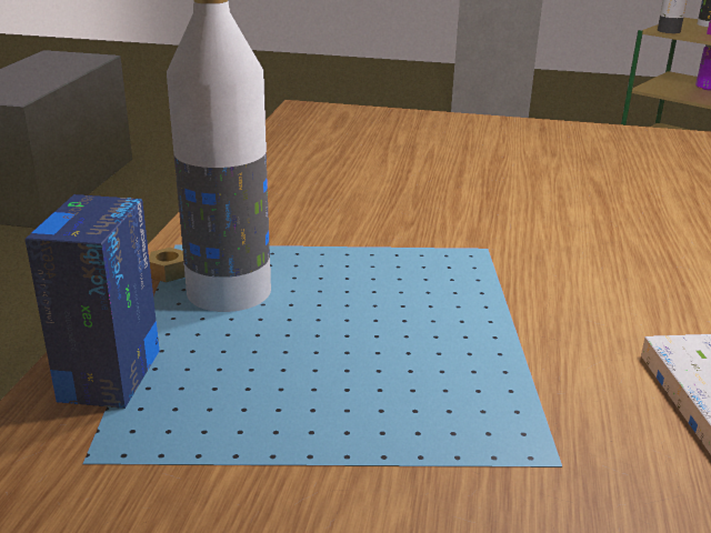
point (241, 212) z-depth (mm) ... 771
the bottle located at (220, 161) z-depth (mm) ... 740
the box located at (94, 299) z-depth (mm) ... 627
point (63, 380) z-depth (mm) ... 668
